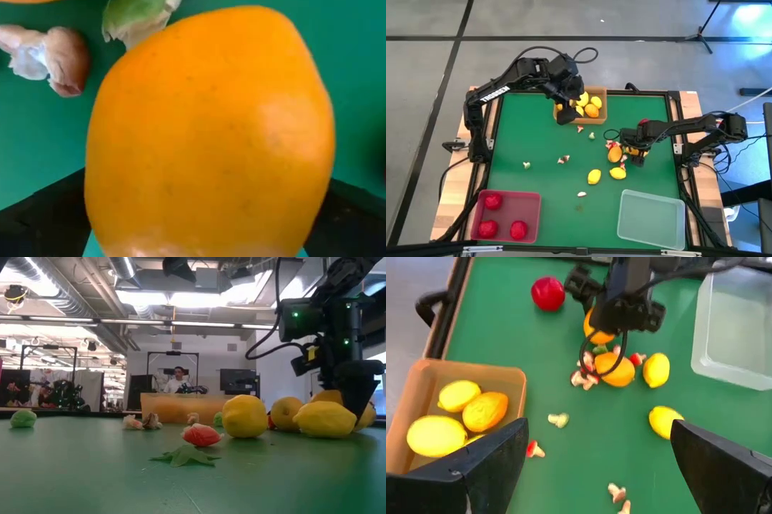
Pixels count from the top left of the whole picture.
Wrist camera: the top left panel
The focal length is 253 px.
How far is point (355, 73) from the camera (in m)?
0.117
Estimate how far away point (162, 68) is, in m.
0.063
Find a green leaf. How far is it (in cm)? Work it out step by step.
Location: (134, 16)
Endpoints: (102, 22), (167, 22)
Apparent span = 167 - 102 = 65 px
Physical span: about 2.5 cm
Depth = focal length * physical span / apparent span = 253 * 2.5 / 65 = 9.7 cm
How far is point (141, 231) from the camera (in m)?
0.067
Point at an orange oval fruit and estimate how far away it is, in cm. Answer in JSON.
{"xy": [211, 141], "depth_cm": 6.0}
